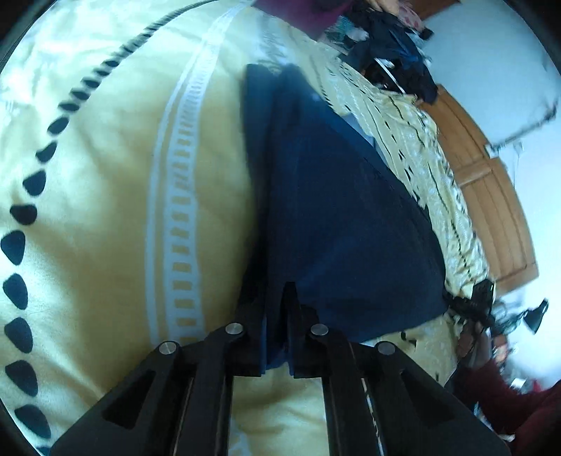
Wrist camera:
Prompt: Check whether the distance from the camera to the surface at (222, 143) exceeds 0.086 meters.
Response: yep

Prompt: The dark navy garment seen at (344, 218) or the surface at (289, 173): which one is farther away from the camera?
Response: The dark navy garment seen at (344, 218), I'd say.

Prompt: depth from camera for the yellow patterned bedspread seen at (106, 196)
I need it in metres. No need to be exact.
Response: Around 0.08 meters.

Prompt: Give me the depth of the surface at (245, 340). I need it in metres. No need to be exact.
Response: The surface at (245, 340) sits about 0.07 meters away.

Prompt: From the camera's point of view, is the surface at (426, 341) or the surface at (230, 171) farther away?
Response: The more distant is the surface at (426, 341).

